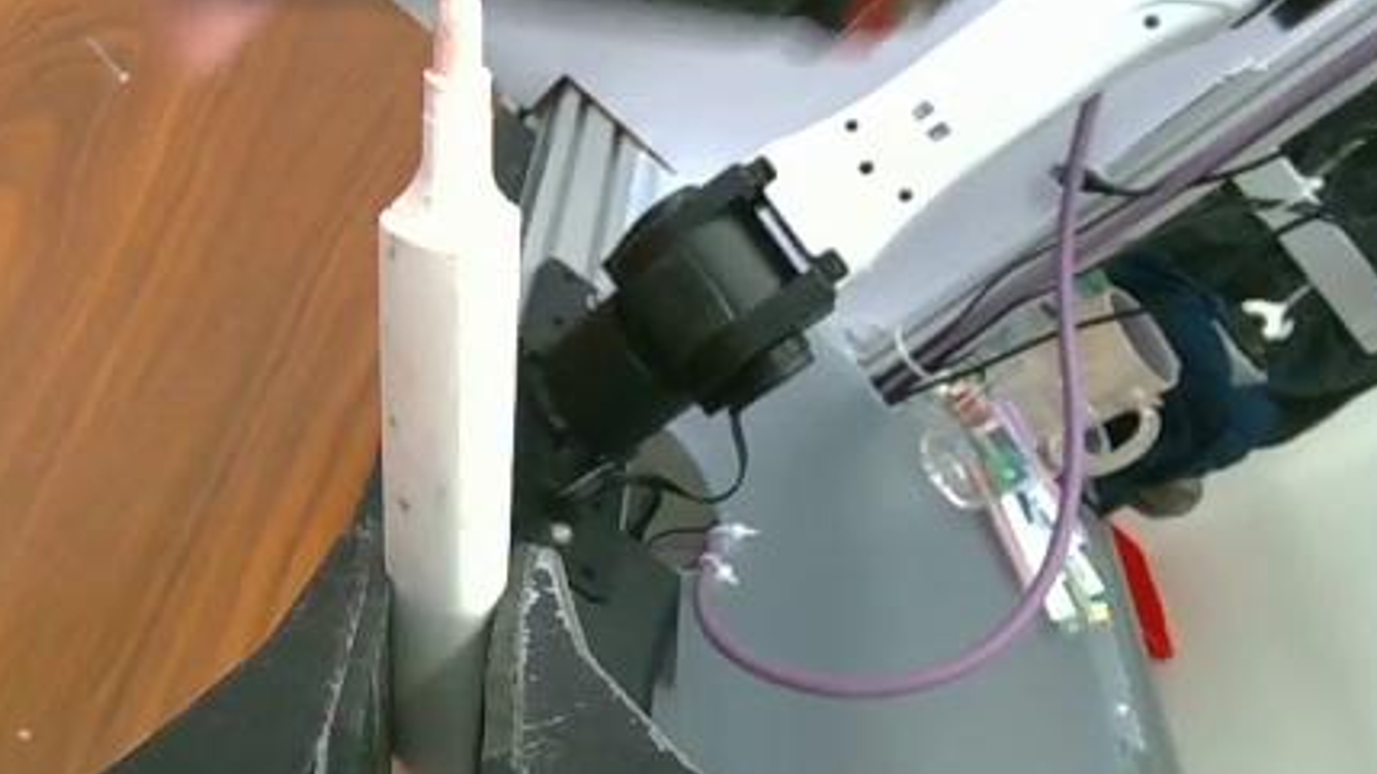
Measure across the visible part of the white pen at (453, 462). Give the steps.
True span ~ 1.2 cm
Edge pixels: (383, 462), (511, 462)
Apparent span = 511 - 383 = 128 px
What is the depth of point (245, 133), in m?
0.56
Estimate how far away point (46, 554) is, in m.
0.38
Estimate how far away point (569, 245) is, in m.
0.70
